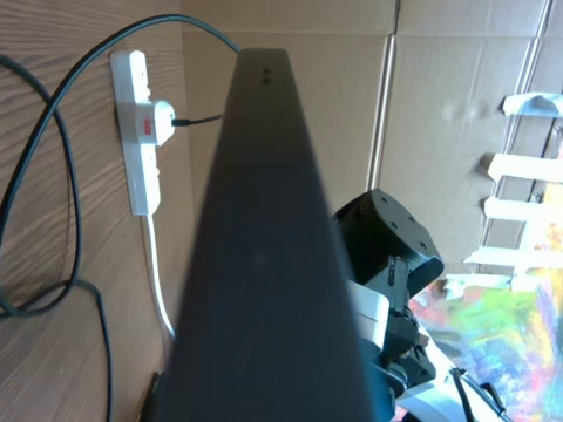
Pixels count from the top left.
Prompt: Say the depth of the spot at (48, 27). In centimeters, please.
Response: 30.3 centimeters

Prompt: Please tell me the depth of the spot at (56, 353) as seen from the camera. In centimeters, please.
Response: 31.9 centimeters

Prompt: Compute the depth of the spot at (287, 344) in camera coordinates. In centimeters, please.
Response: 4.3 centimeters

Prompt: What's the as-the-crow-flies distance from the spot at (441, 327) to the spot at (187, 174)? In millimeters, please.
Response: 861 millimeters

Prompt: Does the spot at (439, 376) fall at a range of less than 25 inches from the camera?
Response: yes

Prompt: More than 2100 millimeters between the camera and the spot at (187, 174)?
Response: no

